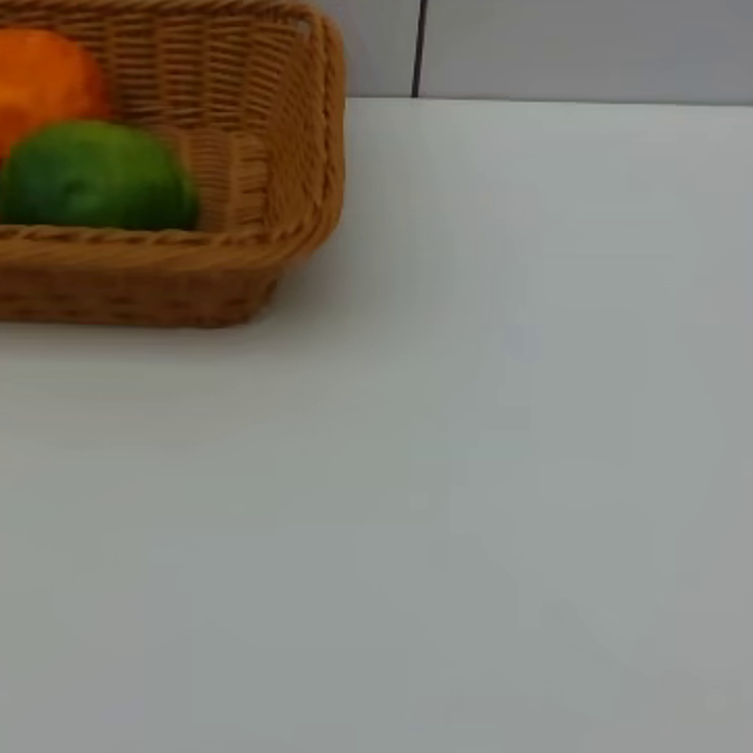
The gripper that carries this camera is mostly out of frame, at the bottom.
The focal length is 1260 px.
What distance along the pointing axis separates the jaws from the fruit located at 75,173? In cm, please. Answer in JSON.
Answer:
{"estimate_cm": 41.9}
How far to the side of the end effector does the fruit located at 75,173 lie? In cm, please. Answer in JSON. Count right as positive.
Answer:
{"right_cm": -7.3}
